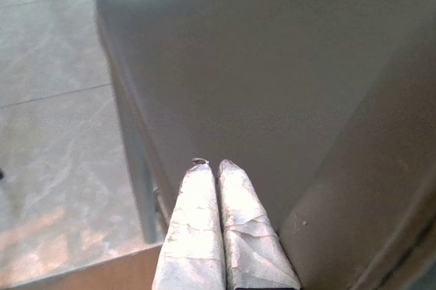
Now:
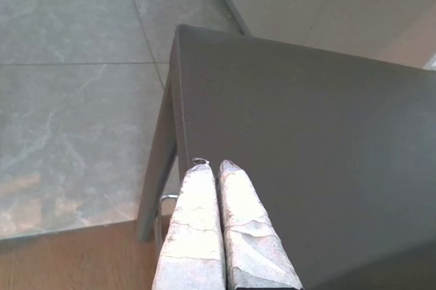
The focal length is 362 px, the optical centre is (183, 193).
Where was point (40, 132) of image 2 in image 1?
[61, 164]
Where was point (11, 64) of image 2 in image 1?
[29, 101]
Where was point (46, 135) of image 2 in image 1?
[67, 166]
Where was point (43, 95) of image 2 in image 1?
[62, 126]
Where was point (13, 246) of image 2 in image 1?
[42, 287]
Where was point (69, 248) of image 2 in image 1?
[98, 283]
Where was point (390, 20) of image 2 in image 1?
out of view
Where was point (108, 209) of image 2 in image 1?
[135, 235]
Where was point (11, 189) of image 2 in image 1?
[37, 227]
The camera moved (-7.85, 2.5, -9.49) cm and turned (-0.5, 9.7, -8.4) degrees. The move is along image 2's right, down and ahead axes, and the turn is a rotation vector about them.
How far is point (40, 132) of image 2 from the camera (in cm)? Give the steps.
Match in image 1: (61, 164)
Lens distortion: small
Without the rotation = (61, 164) rotated by (0.5, -9.7, 8.4) degrees = (-6, 135)
Parallax in x = -6 - 40 = -46 px
Pixels from centre = -6 - 183 = -189 px
Depth = (focal length · move right - pixels from centre · move ahead) / parallax = (362 · (-7.85) - (-189) · (-9.49)) / (-46) = (-2841.7 - 1793.61) / (-46) = -4635.31 / (-46) = 100.8 cm
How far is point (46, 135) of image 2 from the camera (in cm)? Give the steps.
Match in image 1: (67, 166)
Lens distortion: small
Without the rotation = (67, 166) rotated by (0.5, -9.7, 8.4) degrees = (1, 138)
Parallax in x = 1 - 46 = -45 px
Pixels from centre = 1 - 183 = -182 px
Depth = (focal length · move right - pixels from centre · move ahead) / parallax = (362 · (-7.85) - (-182) · (-9.49)) / (-45) = (-2841.7 - 1727.18) / (-45) = -4568.88 / (-45) = 101.5 cm
